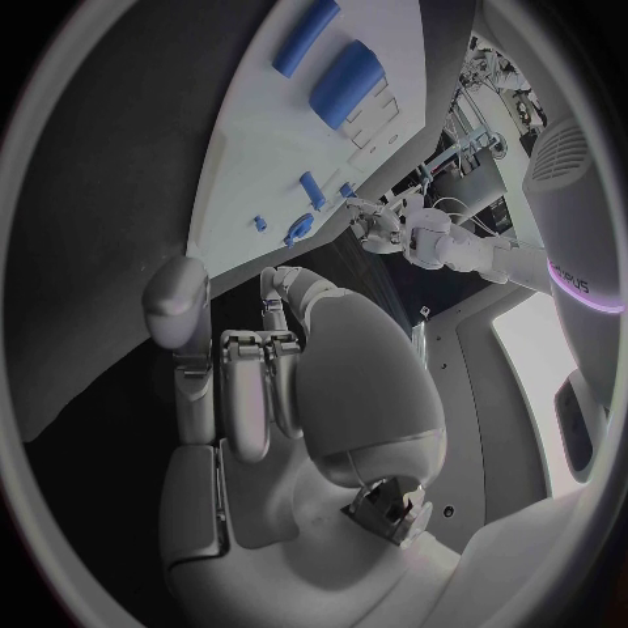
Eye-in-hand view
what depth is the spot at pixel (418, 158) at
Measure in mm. 461 millimeters.
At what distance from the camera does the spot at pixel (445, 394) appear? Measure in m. 1.715 meters.
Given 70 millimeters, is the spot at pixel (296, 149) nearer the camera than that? No.
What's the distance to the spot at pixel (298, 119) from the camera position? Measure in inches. 4.4 inches.
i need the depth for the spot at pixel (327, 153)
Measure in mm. 182 millimeters.
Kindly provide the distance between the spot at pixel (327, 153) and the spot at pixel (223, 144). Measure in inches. 5.5 inches.
